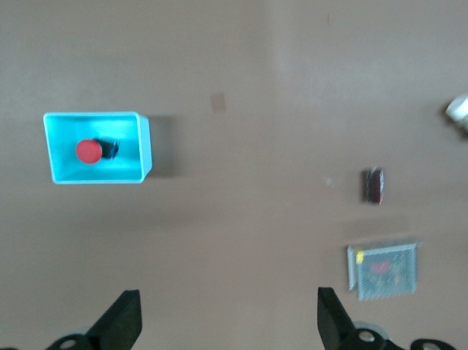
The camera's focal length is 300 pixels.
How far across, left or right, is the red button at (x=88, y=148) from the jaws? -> Left: 0.236 m
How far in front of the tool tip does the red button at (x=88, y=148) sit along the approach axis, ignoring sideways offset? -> About 0.298 m
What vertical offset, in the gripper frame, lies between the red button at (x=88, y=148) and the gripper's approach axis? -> Up: 0.088 m
